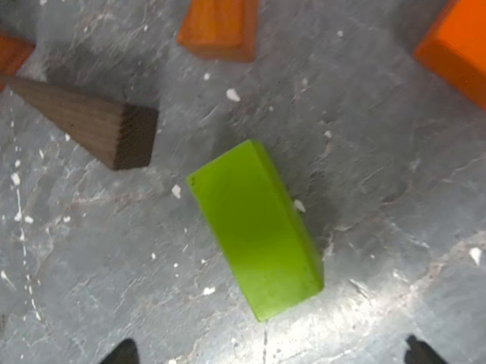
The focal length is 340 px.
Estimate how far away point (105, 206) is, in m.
0.166
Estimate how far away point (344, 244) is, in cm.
15.5
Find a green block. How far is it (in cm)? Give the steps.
Pixel: (240, 192)
Edges: (221, 155), (295, 304)
Span in pixels = √((295 - 221)² + (304 - 155)²) = 166 px
Actual span ≈ 6.1 cm
Depth = focal length × actual span / span in pixels = 340 × 6.1 / 166 = 12.5 cm
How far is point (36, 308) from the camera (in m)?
0.174
